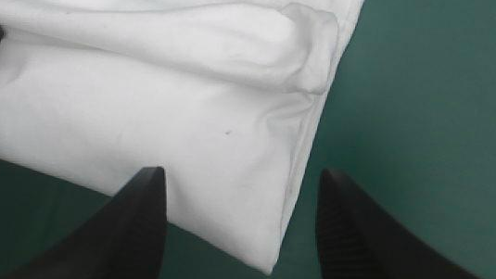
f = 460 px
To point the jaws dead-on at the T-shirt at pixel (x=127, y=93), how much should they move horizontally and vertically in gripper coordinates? 6.1 cm left, then 2.2 cm down.
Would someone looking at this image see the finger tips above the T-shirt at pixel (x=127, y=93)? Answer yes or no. No.
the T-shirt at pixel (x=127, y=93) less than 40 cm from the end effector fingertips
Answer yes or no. Yes.
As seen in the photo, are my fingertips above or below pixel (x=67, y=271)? Above.
